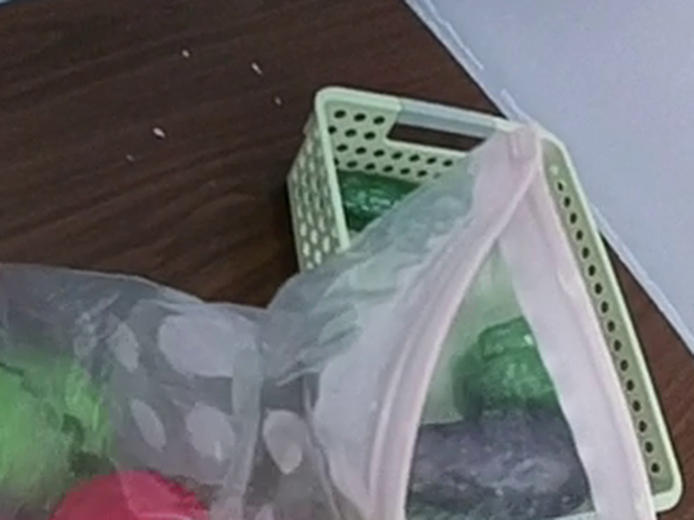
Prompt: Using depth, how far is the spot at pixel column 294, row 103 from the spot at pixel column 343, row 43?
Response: Roughly 10.2 cm in a straight line.

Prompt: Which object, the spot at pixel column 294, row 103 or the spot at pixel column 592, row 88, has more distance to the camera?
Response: The spot at pixel column 592, row 88 is deeper.

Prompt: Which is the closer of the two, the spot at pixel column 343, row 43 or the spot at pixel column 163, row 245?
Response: Going with the spot at pixel column 163, row 245.

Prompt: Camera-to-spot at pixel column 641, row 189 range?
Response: It's 65.0 cm away.

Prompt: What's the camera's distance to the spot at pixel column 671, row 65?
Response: The spot at pixel column 671, row 65 sits about 58.2 cm away.

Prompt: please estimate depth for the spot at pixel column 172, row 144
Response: 48.8 cm.

